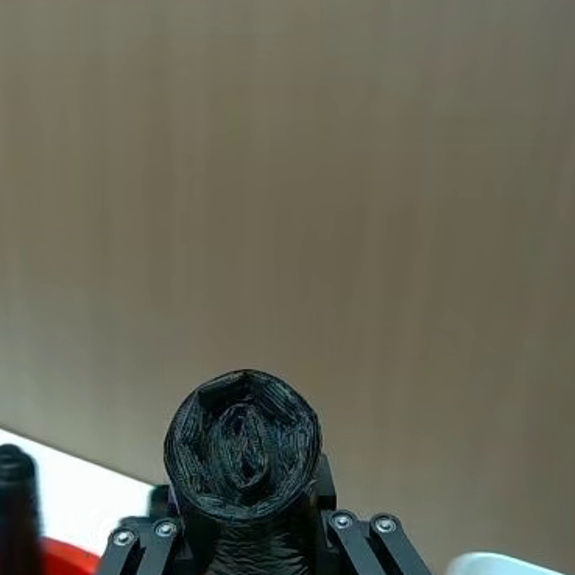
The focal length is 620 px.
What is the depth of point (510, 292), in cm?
41.4
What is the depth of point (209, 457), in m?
0.137
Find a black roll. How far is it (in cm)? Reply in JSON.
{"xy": [243, 438], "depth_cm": 13.9}
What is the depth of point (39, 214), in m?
0.581
